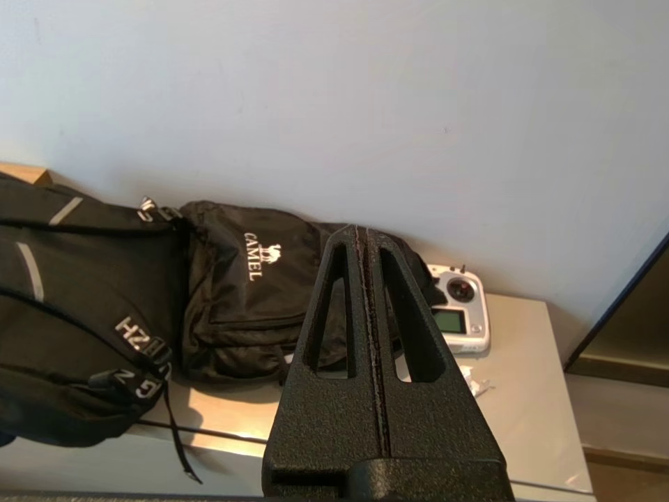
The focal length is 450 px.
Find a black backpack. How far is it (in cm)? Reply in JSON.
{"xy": [33, 274], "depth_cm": 48.5}
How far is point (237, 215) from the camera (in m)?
0.72
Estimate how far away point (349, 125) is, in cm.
63.1
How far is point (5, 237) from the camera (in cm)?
51.0
